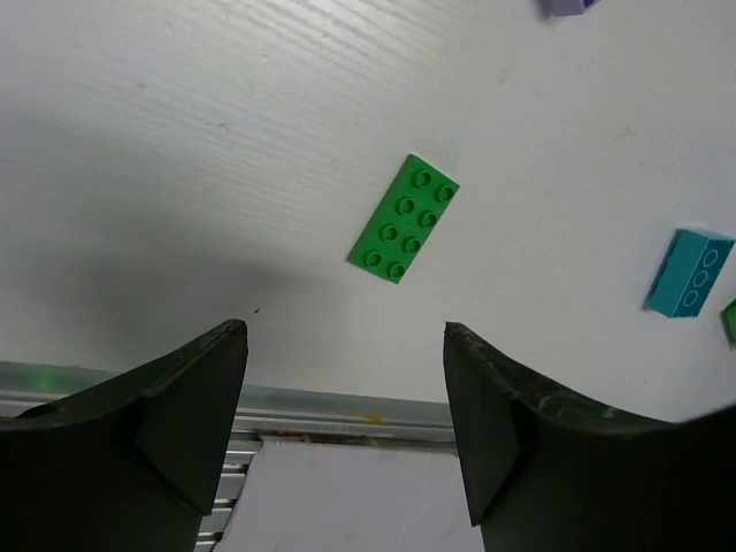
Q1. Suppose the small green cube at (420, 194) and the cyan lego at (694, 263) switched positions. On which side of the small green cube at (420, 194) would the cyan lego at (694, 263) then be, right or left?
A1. left

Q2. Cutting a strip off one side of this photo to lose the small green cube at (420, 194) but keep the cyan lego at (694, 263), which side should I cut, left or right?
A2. left

